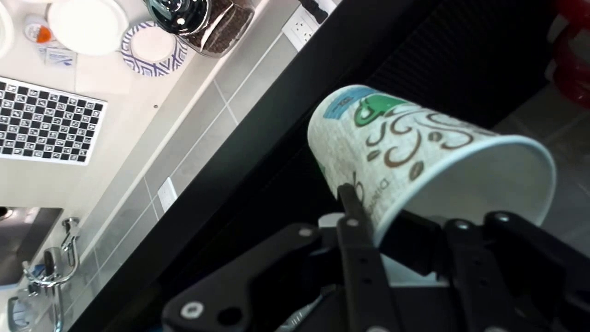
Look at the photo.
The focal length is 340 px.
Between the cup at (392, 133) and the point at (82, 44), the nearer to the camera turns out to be the cup at (392, 133).
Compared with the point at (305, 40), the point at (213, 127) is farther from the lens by 143 mm.
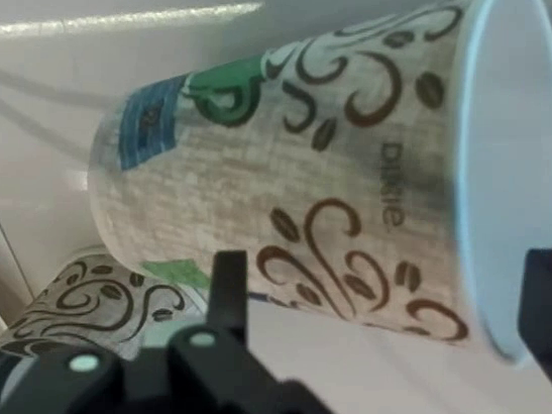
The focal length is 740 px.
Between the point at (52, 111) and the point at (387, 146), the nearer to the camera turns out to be the point at (387, 146).
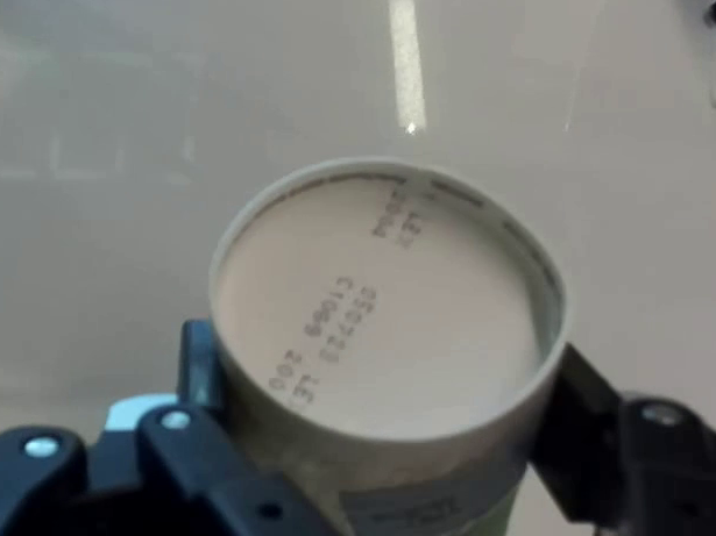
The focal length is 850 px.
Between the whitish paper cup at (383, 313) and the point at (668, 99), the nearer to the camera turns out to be the whitish paper cup at (383, 313).
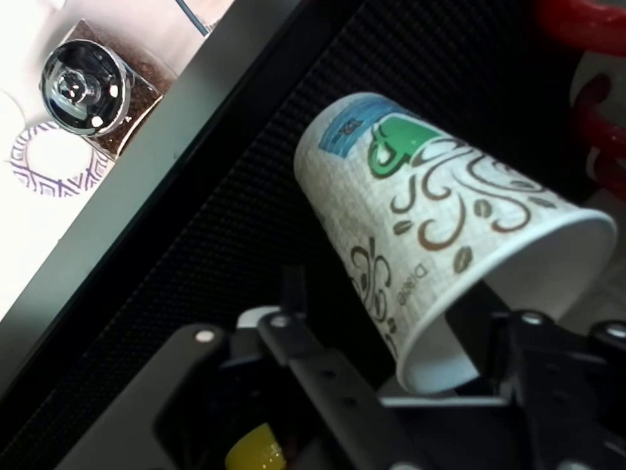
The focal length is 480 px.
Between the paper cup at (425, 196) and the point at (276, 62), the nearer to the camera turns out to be the paper cup at (425, 196).
